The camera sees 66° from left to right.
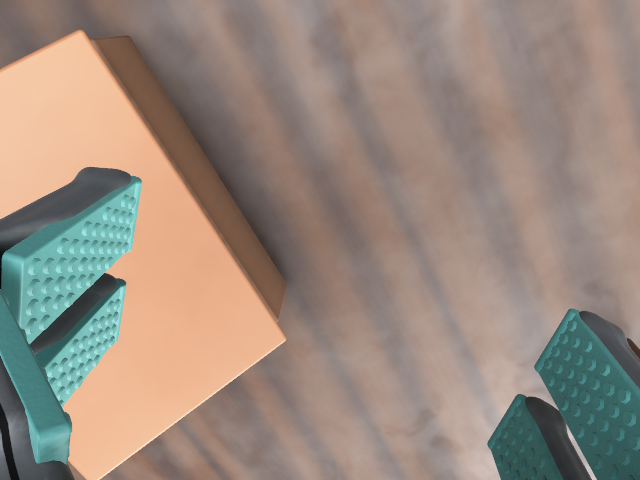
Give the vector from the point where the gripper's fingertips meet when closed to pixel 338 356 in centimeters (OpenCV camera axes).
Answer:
(1.0, 6.2, 22.3)

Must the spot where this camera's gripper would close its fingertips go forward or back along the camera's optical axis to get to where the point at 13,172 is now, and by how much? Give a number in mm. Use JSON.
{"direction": "forward", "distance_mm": 76}

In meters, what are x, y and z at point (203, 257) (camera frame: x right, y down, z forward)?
(-0.058, 0.009, 0.246)

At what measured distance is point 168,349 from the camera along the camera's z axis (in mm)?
247

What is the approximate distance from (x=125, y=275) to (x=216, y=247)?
45 mm

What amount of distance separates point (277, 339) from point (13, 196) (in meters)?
0.14

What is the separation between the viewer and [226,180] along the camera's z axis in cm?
30.8

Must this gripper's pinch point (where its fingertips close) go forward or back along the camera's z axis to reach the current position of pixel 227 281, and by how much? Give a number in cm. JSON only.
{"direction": "forward", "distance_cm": 11.9}

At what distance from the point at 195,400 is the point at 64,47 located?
0.583ft

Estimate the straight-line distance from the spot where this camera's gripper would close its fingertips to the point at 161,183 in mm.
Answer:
136

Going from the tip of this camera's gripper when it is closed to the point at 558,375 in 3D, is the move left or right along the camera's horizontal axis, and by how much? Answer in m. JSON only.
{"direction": "right", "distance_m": 0.057}

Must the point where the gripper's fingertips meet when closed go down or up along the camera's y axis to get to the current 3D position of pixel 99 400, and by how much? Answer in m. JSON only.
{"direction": "down", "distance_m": 0.055}

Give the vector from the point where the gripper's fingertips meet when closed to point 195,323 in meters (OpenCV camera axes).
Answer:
(-0.067, 0.020, 0.116)

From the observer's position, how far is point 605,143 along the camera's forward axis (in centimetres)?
28.3

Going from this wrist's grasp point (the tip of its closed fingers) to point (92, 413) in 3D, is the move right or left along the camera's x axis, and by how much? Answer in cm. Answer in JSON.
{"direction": "left", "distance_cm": 11.3}

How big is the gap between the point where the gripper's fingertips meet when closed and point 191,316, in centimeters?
13.4

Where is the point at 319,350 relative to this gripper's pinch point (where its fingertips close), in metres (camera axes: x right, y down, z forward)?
(-0.004, 0.057, 0.222)

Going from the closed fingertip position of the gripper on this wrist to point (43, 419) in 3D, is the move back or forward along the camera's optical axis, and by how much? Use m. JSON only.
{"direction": "back", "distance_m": 0.079}

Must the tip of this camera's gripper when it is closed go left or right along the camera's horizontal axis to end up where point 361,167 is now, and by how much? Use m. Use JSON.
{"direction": "right", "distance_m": 0.022}

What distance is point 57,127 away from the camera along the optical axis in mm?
214
